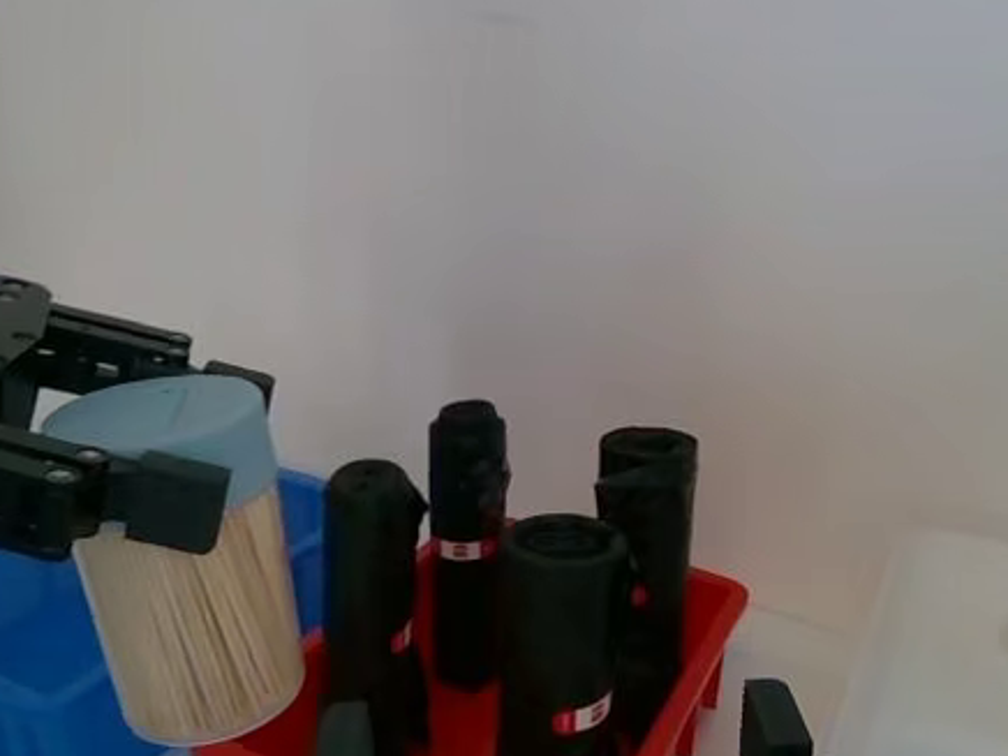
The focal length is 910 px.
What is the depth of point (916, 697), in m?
0.48
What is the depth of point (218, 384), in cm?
21.8
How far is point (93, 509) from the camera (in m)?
0.18
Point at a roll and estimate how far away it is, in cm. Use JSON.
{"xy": [567, 574], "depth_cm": 32.7}
